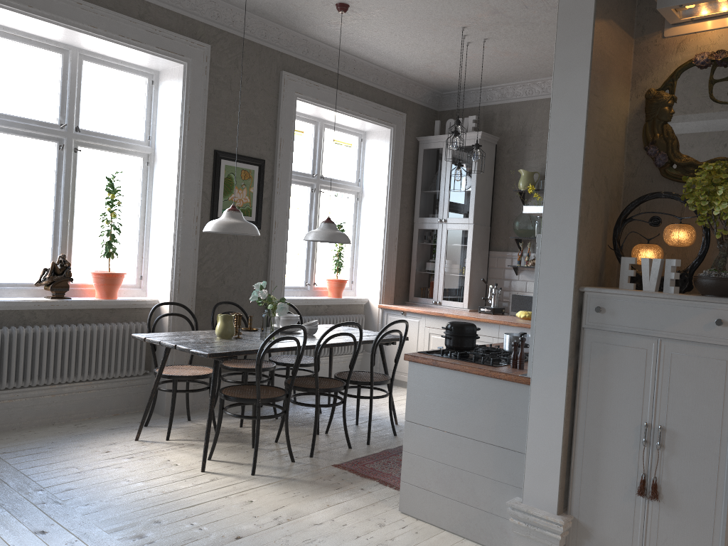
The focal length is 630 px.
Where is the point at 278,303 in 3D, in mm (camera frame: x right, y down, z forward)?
(-768, 210, 4286)

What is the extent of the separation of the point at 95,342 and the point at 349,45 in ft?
11.1

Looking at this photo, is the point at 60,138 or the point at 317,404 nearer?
the point at 317,404

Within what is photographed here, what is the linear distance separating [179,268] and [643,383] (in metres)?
3.66

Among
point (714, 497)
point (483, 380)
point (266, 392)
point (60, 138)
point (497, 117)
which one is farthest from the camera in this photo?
point (497, 117)

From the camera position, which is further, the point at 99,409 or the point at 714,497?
the point at 99,409

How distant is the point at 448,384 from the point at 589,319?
0.83 metres

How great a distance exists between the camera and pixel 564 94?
2.78 meters

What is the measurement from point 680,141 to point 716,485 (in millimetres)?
1500

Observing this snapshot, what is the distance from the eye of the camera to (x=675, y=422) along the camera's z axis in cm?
249

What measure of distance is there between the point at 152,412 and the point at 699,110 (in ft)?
13.2

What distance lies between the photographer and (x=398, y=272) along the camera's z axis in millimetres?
7113

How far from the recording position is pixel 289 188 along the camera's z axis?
5.80 metres

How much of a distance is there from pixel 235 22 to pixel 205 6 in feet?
1.00

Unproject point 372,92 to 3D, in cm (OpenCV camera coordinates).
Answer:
(-20, -189, 659)

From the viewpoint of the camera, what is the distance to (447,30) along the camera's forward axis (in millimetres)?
5297

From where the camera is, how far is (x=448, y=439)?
3188 mm

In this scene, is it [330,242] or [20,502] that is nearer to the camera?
[20,502]

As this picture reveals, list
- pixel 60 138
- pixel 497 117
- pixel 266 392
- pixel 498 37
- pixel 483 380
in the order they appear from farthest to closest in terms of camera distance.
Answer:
pixel 497 117
pixel 498 37
pixel 60 138
pixel 266 392
pixel 483 380

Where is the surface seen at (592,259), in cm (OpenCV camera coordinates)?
(91, -6, 284)

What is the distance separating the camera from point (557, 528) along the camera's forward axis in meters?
2.70

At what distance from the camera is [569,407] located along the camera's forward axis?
2.76m

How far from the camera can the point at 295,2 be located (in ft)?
16.1
